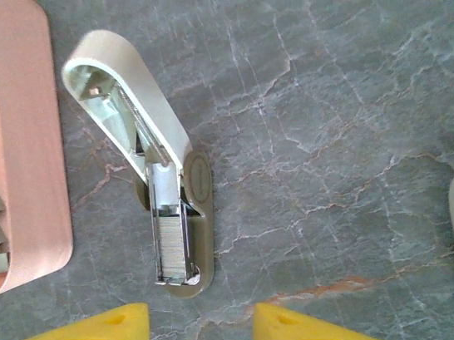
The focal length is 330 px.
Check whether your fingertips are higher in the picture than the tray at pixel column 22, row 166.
no
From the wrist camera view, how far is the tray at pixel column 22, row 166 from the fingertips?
11.9 cm
